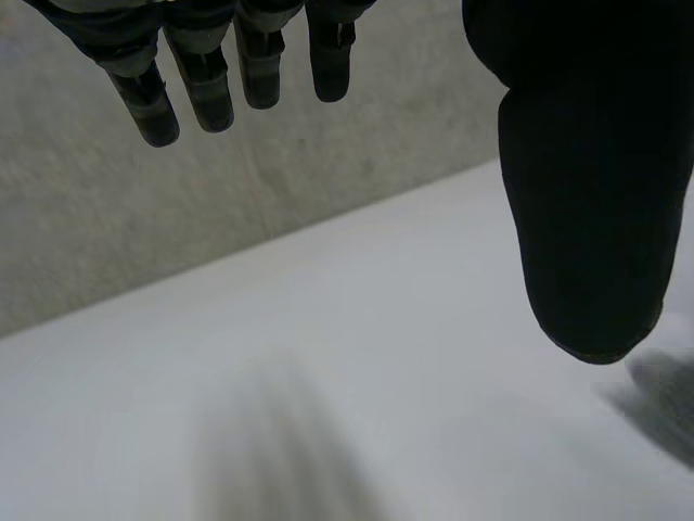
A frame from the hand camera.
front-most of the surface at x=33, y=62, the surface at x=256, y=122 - The surface at x=33, y=62
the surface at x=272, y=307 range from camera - 56.5 cm
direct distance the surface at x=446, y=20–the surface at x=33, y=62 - 66.9 cm
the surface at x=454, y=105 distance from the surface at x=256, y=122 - 40.1 cm
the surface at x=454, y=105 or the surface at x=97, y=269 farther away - The surface at x=454, y=105
